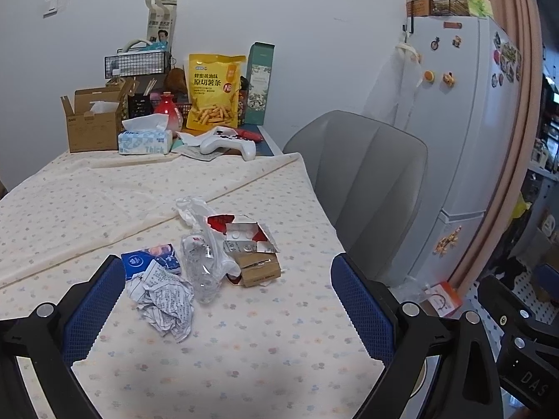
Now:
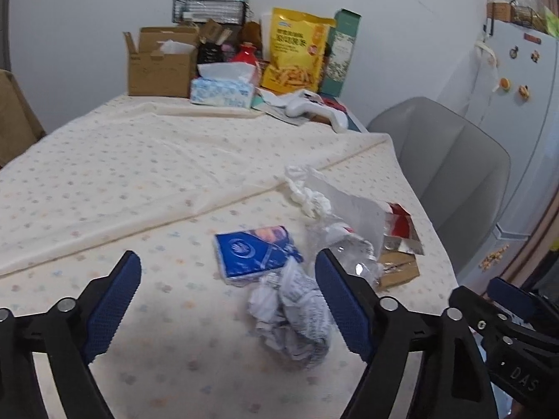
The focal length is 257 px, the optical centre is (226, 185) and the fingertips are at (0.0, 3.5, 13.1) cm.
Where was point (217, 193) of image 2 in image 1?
[125, 225]
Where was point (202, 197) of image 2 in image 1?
[115, 229]
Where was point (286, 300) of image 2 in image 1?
[147, 286]
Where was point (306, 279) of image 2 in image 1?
[166, 275]
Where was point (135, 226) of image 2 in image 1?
[70, 254]
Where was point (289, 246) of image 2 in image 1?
[170, 256]
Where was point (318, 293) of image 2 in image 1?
[175, 283]
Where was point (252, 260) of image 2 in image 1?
[141, 267]
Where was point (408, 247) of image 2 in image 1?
[265, 248]
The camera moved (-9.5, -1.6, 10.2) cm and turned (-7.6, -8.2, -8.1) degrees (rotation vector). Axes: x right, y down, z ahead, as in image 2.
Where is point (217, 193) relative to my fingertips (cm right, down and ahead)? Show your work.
Same point in image 1: (125, 225)
Lens distortion: too large to triangulate
Depth by eye: about 30.2 cm
Right of the camera = (x - centre x) * depth / focal length = (217 - 226) * 30.2 / 257 = -1.1 cm
Down from the camera = (y - centre y) * depth / focal length = (193 - 185) * 30.2 / 257 = 0.9 cm
From the fingertips = (right, down, depth) - fingertips = (-1.1, 0.9, 30.2) - (0.0, 3.5, 13.1) = (-1.1, -2.6, 17.1) cm
Between the fingers? no
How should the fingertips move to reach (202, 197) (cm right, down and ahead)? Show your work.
Same point in image 1: (115, 229)
Lens distortion: too large to triangulate
Depth by eye: about 29.2 cm
Right of the camera = (x - centre x) * depth / focal length = (202 - 226) * 29.2 / 257 = -2.7 cm
Down from the camera = (y - centre y) * depth / focal length = (197 - 185) * 29.2 / 257 = 1.4 cm
From the fingertips = (right, down, depth) - fingertips = (-2.7, 1.4, 29.2) - (0.0, 3.5, 13.1) = (-2.7, -2.1, 16.1) cm
Between the fingers? no
